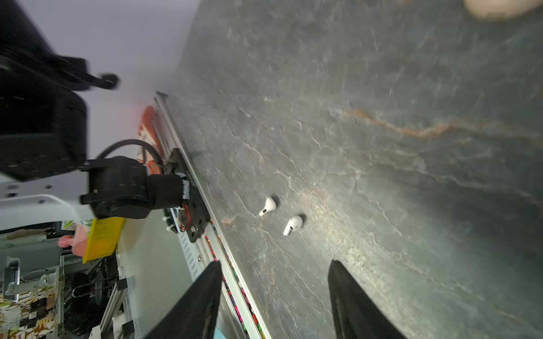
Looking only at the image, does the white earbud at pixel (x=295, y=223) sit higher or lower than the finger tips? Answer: higher
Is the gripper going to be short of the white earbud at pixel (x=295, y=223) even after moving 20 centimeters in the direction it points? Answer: no
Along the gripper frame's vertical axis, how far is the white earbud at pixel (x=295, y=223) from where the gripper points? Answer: 6.0 centimeters down
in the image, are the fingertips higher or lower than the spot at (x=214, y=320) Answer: higher
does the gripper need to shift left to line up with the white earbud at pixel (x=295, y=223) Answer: no
